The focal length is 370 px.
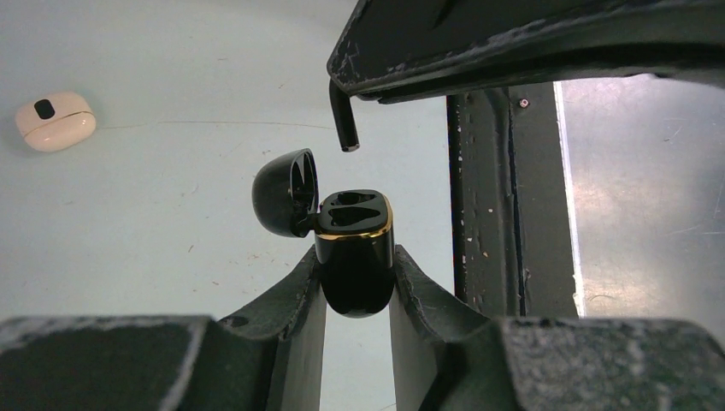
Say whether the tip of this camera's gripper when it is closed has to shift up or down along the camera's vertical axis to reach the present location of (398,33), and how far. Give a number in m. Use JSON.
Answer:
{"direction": "up", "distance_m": 0.064}

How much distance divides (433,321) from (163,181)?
0.324m

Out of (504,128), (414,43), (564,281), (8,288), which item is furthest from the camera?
(504,128)

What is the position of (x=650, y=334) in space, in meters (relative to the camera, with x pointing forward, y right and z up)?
(0.033, 0.026, -0.012)

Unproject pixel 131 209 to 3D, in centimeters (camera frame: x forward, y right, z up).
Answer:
(32.0, -20.5, -0.3)

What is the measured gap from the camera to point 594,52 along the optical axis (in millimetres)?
75

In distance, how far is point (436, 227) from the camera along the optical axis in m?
0.363

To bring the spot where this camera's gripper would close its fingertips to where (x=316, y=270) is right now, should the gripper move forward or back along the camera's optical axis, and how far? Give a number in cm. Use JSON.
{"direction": "back", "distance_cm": 3.5}

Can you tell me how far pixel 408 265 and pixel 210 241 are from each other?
256mm

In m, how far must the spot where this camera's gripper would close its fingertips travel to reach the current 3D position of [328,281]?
0.048

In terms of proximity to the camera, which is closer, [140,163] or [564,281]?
[140,163]

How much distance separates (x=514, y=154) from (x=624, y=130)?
0.151m

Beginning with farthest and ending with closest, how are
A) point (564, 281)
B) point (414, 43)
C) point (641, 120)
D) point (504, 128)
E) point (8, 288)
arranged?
point (641, 120), point (504, 128), point (564, 281), point (8, 288), point (414, 43)

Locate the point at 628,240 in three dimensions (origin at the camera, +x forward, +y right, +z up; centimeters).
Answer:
(39.3, 28.4, -3.7)

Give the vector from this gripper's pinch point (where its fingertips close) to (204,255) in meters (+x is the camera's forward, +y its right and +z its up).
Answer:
(0.173, -0.139, -0.025)

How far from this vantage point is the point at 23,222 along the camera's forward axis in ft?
0.996

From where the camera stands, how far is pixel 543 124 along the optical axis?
1.322 feet

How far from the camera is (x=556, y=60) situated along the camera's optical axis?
0.081 meters

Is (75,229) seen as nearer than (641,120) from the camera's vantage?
Yes

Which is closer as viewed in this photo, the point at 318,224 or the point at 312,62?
the point at 318,224

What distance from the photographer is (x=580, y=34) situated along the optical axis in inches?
2.67

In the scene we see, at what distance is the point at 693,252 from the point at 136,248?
0.568m

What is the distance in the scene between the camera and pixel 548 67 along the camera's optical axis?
84mm

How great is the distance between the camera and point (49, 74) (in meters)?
0.332

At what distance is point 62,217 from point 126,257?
0.210ft

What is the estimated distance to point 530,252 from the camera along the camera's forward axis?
368 millimetres

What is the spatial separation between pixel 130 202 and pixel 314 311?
29.2 cm
